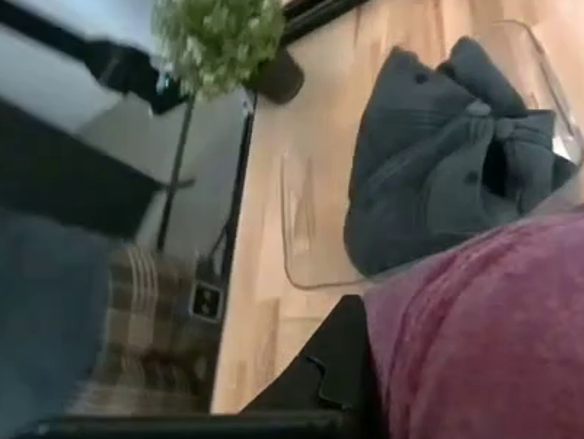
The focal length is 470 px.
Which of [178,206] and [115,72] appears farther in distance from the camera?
[178,206]

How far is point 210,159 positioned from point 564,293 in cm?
293.9

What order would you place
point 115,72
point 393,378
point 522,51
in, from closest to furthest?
point 393,378
point 522,51
point 115,72

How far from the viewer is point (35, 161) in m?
2.860

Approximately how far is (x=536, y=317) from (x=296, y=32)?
778 mm

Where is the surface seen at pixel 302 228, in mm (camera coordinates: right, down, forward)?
(14, 11, 594)

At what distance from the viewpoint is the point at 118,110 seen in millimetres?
4220

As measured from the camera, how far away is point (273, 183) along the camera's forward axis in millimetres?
672

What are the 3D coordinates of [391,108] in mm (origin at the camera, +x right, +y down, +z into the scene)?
(84, -93, 395)

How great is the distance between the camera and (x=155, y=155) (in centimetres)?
342.4

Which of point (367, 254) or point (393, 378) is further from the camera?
point (367, 254)

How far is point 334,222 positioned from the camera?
0.561m

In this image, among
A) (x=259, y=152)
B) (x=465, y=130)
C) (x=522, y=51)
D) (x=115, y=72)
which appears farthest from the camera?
(x=115, y=72)

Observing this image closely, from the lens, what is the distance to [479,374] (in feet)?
0.196

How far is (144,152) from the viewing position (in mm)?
3549

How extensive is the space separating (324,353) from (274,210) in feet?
1.878

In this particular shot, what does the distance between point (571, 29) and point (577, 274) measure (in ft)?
1.637

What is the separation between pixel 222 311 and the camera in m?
0.633

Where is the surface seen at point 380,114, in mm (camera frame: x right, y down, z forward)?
(76, -89, 401)

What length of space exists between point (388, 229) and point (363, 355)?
1.020ft

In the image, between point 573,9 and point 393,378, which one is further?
point 573,9

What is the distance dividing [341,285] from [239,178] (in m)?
0.281

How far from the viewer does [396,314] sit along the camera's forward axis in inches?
3.24
